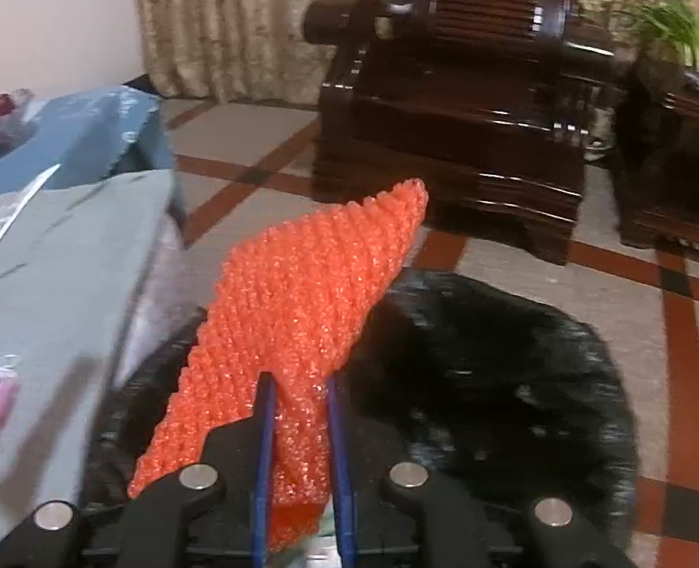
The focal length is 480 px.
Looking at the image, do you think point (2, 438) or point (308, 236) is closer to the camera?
point (308, 236)

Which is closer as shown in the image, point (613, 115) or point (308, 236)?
point (308, 236)

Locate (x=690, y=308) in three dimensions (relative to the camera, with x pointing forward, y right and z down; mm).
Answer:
(1087, 970, 80)

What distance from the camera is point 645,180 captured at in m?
1.19

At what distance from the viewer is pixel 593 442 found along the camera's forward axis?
0.827ft

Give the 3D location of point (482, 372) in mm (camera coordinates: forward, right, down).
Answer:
(362, 106, 70)

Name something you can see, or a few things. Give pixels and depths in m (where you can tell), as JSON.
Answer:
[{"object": "bin", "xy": [501, 379], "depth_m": 0.343}, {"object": "orange sheet", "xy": [300, 308]}]

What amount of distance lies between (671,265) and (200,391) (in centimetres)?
152.5

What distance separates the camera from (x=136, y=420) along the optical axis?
28.6cm

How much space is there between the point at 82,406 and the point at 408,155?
113.9 cm

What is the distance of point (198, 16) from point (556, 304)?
7.172ft

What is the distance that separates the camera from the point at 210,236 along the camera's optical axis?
1365 millimetres

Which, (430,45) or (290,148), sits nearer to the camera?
(430,45)

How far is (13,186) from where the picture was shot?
0.63 metres

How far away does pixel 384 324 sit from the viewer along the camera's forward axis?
386 millimetres

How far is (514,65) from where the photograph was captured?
1485mm

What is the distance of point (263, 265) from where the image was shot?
17.8cm

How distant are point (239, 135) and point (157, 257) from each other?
1648 mm
